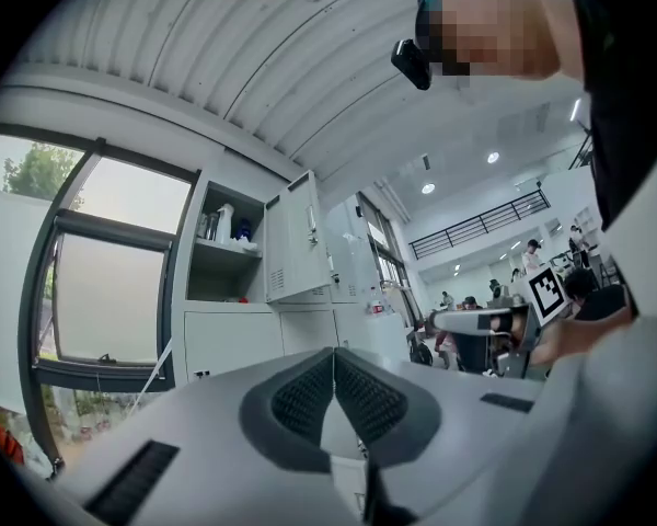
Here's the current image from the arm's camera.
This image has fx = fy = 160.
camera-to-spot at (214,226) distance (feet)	1.9
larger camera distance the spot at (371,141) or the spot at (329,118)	spot at (371,141)
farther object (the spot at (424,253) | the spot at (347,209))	spot at (424,253)
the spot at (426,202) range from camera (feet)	16.4
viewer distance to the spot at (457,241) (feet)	14.8
